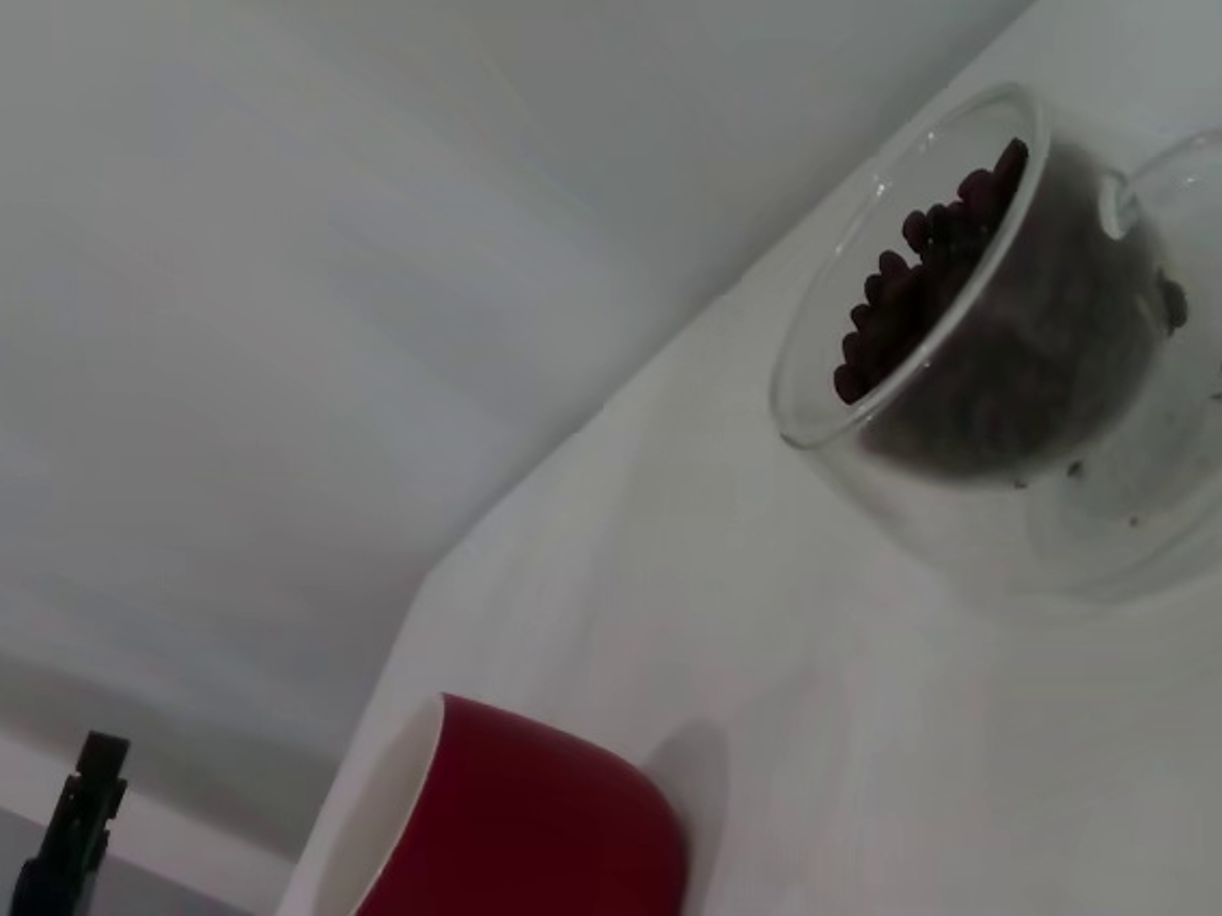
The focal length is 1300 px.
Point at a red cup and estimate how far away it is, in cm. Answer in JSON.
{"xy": [490, 813], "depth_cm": 35.3}
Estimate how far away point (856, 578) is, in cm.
37.9
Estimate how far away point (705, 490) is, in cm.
53.1
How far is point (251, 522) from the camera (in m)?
1.00
